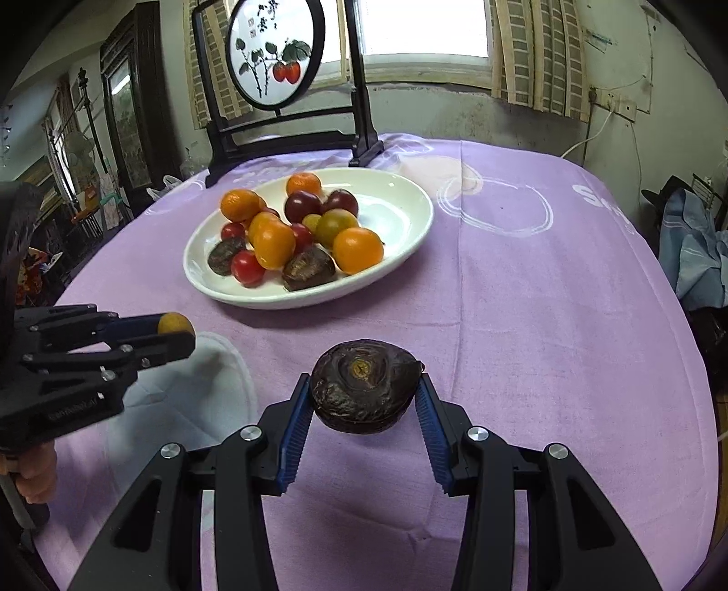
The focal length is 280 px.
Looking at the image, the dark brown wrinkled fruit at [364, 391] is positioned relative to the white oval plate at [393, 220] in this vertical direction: down.
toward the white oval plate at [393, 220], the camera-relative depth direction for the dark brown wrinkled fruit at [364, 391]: farther
